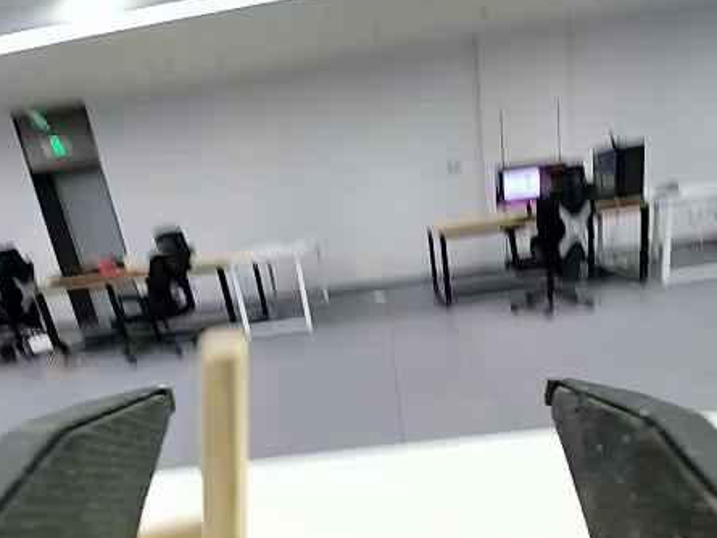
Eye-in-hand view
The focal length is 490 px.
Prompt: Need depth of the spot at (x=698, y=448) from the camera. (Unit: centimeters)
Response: Depth: 5.9 centimeters.

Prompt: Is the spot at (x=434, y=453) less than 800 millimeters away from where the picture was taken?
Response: yes

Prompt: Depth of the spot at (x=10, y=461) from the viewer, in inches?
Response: 2.4 inches from the camera.

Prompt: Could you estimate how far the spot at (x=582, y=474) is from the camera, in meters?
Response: 0.081 meters.

